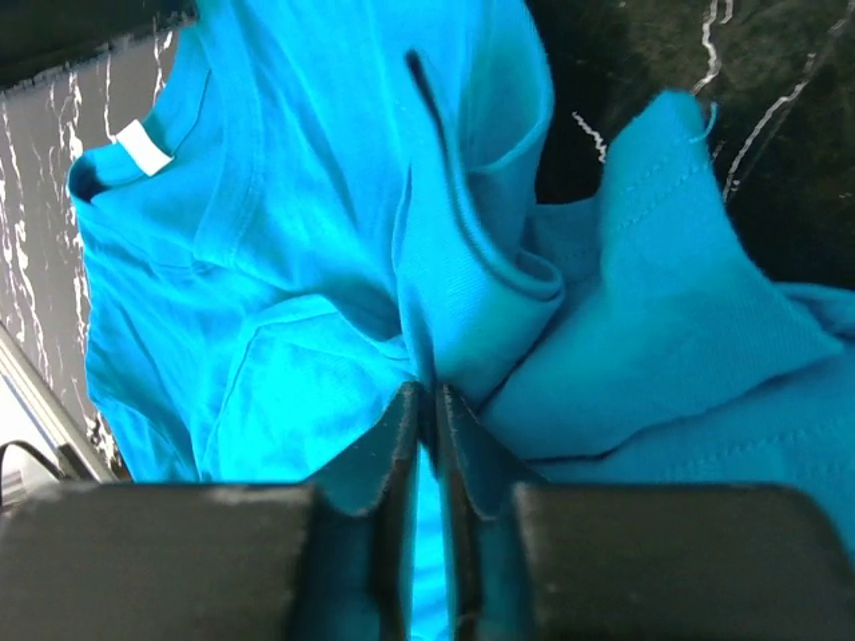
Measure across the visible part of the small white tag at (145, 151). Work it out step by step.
Physical size ≈ 2.7 cm
Edges: (124, 128), (161, 169)
Size in the image = √((161 − 124)² + (169 − 128)²) = 55 px
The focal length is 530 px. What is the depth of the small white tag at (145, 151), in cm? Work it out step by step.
Distance = focal length × physical size ÷ size in the image = 530 × 2.7 ÷ 55 = 26.0 cm
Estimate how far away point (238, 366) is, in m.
0.258
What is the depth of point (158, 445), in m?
0.336
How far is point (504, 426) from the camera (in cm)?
13.6
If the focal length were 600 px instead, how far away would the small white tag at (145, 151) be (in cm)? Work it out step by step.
Distance = focal length × physical size ÷ size in the image = 600 × 2.7 ÷ 55 = 29.5 cm
